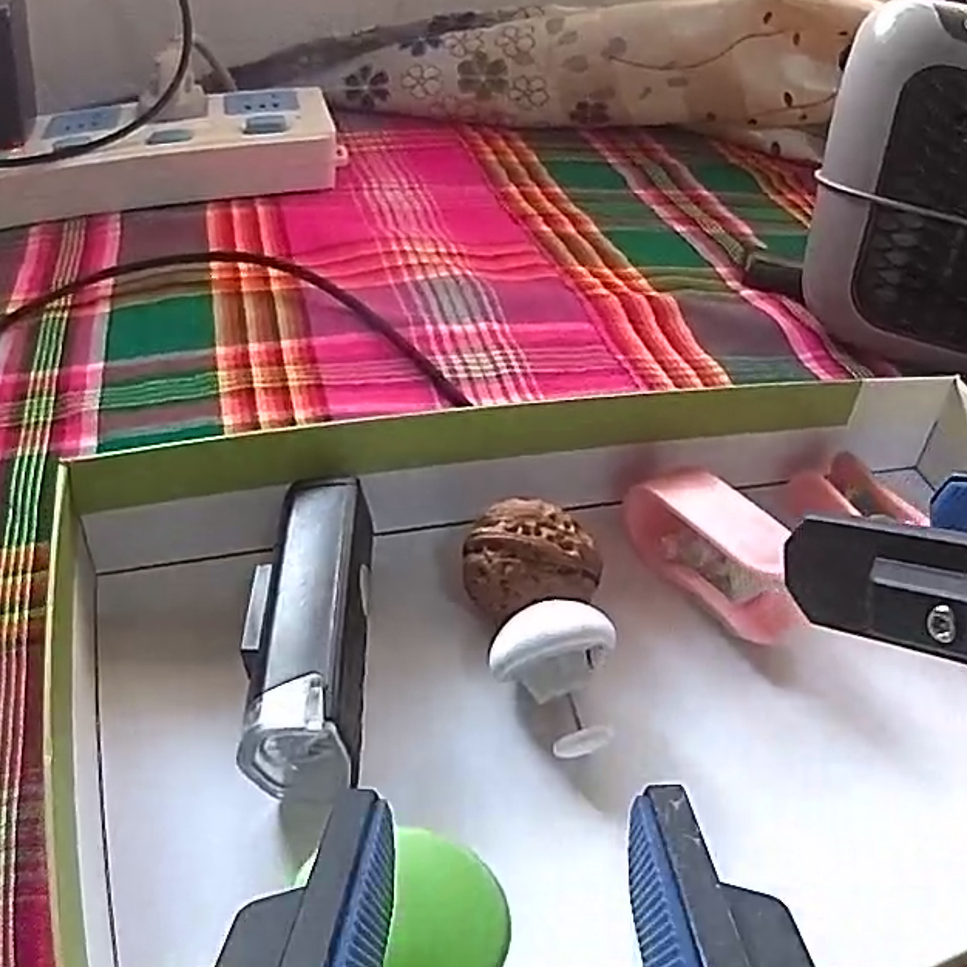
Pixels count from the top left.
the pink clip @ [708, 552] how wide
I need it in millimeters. 27 millimeters
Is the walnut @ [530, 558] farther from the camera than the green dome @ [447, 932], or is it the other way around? The walnut
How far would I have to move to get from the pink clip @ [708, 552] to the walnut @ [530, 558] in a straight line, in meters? 0.04 meters
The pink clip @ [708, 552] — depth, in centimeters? 21 centimeters
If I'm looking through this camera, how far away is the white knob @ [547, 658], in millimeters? 186 millimeters
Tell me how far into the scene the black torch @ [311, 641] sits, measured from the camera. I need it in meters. 0.17 meters
